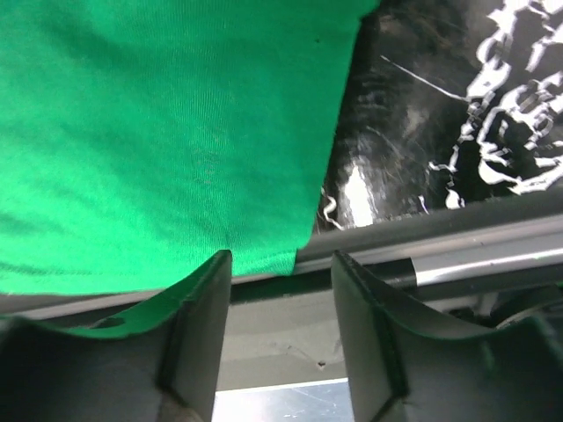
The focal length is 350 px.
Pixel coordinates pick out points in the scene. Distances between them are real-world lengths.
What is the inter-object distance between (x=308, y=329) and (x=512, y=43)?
0.564ft

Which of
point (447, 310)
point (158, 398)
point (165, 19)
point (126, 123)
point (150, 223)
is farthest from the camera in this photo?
point (447, 310)

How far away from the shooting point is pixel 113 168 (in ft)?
0.417

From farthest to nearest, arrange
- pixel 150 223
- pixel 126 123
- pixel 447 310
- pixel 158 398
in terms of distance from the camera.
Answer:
pixel 447 310, pixel 150 223, pixel 126 123, pixel 158 398

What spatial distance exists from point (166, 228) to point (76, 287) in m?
0.072

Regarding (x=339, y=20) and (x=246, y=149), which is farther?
(x=246, y=149)

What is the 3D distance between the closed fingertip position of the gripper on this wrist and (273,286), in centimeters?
4.4

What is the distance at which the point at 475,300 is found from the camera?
0.565 ft

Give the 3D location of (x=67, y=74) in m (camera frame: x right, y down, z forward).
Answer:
(-0.065, -0.042, 0.101)

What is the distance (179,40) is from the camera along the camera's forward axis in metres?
0.096

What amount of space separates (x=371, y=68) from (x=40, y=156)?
0.118m

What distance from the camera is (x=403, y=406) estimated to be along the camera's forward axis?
0.219 ft

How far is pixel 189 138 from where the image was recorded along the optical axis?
11.8cm

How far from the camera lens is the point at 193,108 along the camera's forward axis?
110mm

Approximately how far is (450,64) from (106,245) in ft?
0.511

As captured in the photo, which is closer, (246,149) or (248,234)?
(246,149)

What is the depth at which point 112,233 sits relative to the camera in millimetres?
153

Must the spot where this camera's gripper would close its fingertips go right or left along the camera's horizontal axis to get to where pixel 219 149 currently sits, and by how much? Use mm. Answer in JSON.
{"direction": "left", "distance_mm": 21}

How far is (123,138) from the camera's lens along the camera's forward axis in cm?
11.8

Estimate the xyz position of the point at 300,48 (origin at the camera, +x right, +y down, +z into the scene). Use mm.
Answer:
(4, -47, 98)

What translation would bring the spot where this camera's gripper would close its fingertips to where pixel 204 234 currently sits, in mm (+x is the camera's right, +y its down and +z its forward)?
(-34, -11, 3)

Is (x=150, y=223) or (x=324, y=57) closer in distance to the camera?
(x=324, y=57)

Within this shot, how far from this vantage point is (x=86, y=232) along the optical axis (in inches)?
6.02

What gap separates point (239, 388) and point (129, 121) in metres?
0.238

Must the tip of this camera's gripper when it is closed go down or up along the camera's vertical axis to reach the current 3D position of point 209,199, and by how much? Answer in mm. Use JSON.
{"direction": "up", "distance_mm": 26}

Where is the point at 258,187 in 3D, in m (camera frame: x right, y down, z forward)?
(-0.010, -0.011, 0.134)

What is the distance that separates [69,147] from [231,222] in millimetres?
66
